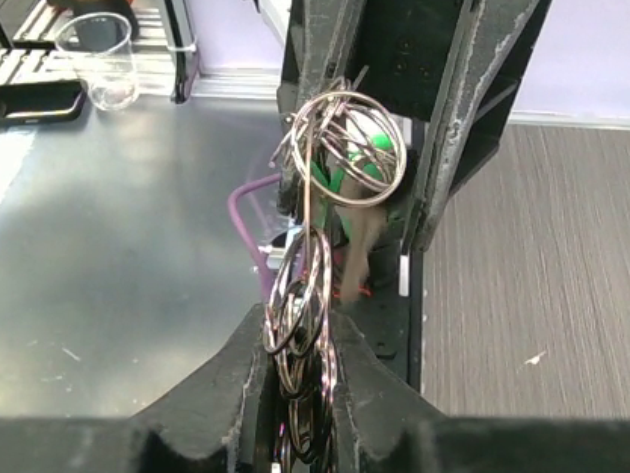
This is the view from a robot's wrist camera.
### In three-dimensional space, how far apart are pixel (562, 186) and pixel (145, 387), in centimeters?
About 48.6 cm.

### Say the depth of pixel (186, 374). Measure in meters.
About 0.529 m.

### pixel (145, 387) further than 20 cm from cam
Yes.

